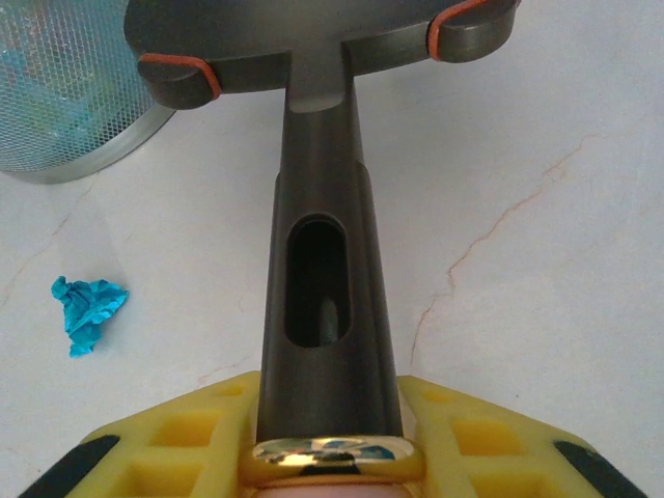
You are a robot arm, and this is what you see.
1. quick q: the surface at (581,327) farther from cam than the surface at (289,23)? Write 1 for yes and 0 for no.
1
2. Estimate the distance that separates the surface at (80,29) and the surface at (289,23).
About 6.6 in, straight-line.
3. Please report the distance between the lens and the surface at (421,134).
That's 9.4 in.
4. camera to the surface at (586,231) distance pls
The depth is 7.6 in.
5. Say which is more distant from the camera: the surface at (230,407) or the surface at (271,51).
I'd go with the surface at (271,51).
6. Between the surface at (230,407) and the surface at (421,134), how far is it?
8.0 in or so.
